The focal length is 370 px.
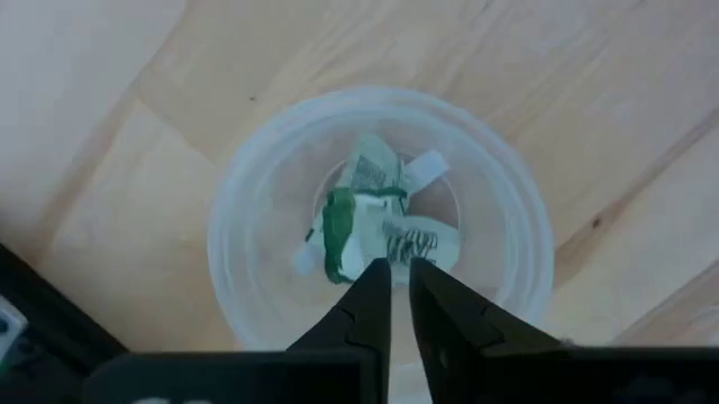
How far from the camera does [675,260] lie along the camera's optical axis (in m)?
0.15

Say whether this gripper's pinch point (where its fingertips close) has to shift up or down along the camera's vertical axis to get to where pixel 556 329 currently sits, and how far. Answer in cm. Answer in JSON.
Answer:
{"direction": "down", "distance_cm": 3.5}

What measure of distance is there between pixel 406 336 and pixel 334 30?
0.448 ft

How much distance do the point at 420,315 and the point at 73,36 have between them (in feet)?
0.62

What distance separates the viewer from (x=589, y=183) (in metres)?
0.14

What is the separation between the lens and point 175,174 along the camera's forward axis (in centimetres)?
16.8

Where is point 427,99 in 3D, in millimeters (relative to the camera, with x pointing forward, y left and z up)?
(145, -26, 43)

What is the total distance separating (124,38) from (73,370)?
153mm

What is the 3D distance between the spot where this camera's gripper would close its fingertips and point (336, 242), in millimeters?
31

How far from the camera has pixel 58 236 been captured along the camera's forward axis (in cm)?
18.5

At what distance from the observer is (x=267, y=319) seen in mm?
177

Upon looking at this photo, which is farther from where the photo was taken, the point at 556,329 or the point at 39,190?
the point at 39,190

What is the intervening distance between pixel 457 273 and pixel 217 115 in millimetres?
126

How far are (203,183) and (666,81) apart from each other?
19.2 centimetres

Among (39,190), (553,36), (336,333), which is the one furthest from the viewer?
(39,190)

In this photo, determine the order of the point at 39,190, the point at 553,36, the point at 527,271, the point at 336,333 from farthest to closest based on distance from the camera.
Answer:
1. the point at 39,190
2. the point at 527,271
3. the point at 553,36
4. the point at 336,333

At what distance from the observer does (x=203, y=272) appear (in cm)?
17.8

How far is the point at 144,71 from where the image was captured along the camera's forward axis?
0.16m

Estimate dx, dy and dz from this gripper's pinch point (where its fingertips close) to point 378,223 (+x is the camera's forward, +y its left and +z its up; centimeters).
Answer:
(2.4, 0.4, 1.3)

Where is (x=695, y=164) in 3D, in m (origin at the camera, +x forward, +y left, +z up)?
(0.137, -0.127, 0.016)

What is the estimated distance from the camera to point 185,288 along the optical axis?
182 mm

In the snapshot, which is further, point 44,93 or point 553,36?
point 44,93

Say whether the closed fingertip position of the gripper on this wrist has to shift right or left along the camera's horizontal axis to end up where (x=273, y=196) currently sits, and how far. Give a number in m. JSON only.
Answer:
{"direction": "left", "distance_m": 0.050}

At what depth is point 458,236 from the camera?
147 mm

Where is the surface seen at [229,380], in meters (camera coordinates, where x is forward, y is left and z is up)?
(0.035, 0.013, -0.017)

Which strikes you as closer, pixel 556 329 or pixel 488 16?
pixel 488 16

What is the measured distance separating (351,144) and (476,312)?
0.10 metres
